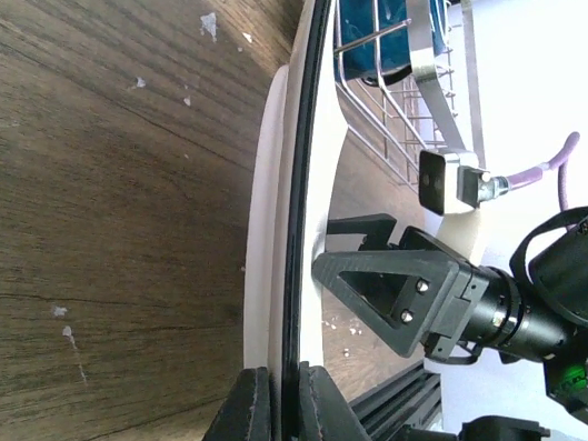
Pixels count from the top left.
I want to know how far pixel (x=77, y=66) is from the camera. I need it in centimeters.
Roughly 17.3 cm from the viewpoint.
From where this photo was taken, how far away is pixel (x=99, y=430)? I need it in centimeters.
Its depth is about 16.6 cm.
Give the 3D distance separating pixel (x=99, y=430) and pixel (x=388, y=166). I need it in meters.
That's roughly 0.500 m.
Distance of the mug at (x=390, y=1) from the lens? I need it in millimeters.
Close to 300 mm.
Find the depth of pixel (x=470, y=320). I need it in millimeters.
284 mm from the camera.
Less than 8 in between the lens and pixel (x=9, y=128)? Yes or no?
yes
